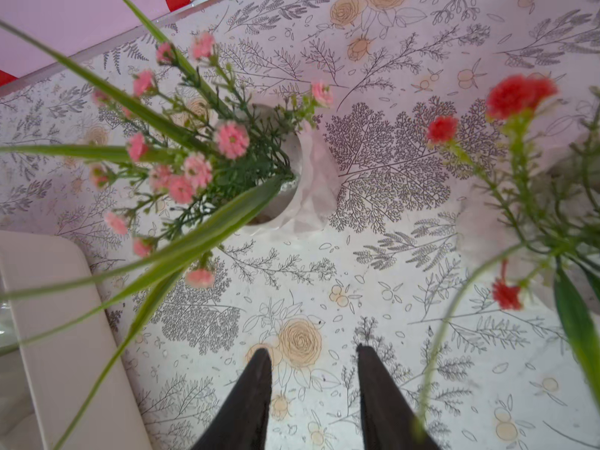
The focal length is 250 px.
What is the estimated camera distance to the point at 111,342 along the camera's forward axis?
0.275 m

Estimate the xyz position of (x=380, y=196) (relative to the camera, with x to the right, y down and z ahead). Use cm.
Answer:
(6.9, -2.3, 21.0)

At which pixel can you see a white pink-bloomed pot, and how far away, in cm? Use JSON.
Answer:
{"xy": [308, 186], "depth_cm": 15.1}

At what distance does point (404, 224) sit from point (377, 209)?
0.98 inches

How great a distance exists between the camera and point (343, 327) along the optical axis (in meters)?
0.212

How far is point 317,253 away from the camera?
22.4 cm

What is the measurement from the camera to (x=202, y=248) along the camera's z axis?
96 millimetres

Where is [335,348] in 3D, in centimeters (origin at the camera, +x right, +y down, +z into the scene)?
(3.0, 9.7, 21.3)

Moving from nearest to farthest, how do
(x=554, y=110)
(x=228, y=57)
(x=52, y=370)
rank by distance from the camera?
(x=554, y=110), (x=52, y=370), (x=228, y=57)

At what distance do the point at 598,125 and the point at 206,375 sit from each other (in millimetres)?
368

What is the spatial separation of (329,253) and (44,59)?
47.3cm

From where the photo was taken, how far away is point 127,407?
0.256 metres

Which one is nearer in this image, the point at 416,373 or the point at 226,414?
the point at 226,414

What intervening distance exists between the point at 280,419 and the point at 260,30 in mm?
348

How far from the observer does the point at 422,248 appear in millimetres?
197

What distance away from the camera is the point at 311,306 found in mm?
222

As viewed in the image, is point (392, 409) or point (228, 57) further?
point (228, 57)

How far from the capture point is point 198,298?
0.847ft
